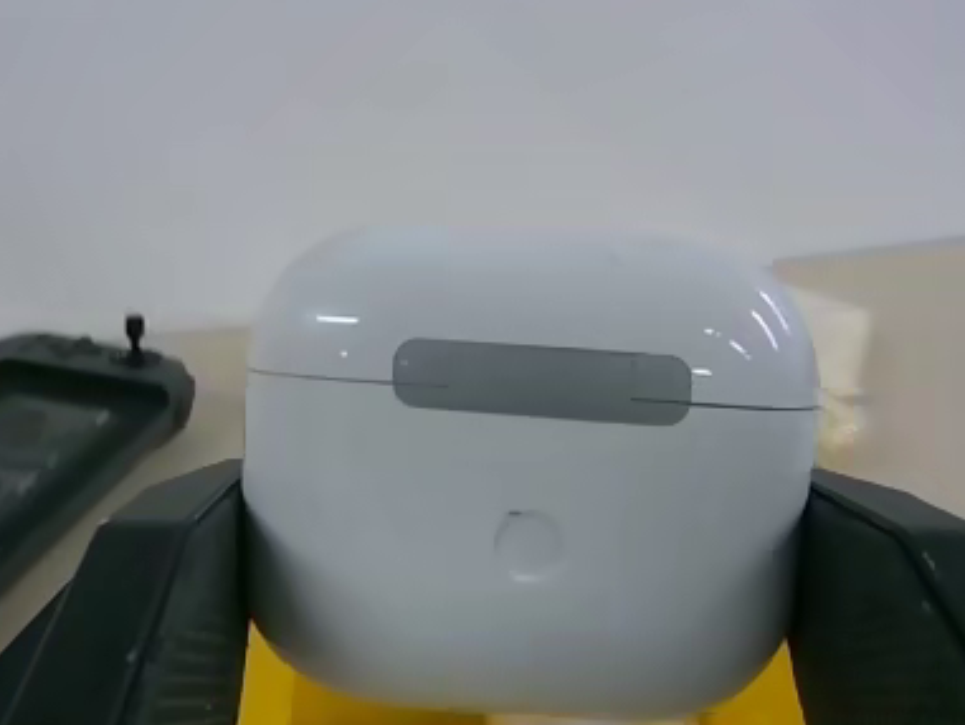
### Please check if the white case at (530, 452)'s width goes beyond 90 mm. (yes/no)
No

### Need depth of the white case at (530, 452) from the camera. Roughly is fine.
86 mm

